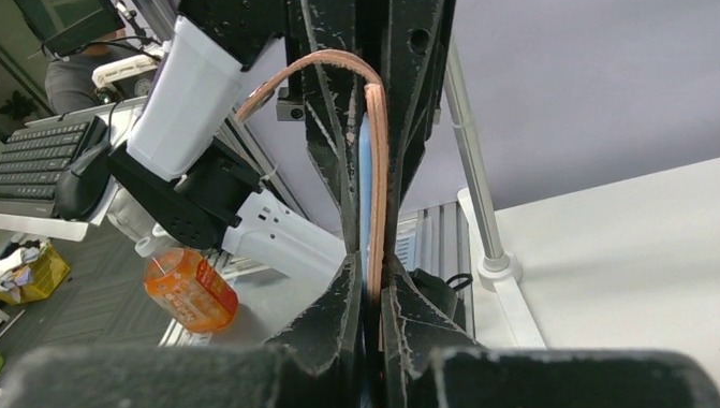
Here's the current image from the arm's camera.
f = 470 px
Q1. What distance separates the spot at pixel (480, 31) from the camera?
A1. 613 millimeters

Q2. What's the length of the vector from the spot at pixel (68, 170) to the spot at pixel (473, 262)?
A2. 540 millimeters

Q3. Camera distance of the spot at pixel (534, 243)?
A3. 664 millimeters

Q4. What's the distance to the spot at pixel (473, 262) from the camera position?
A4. 680 millimeters

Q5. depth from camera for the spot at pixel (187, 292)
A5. 751 millimeters

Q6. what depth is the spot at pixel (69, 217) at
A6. 543 millimeters

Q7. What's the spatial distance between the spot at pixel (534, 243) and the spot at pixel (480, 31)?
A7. 306 millimeters

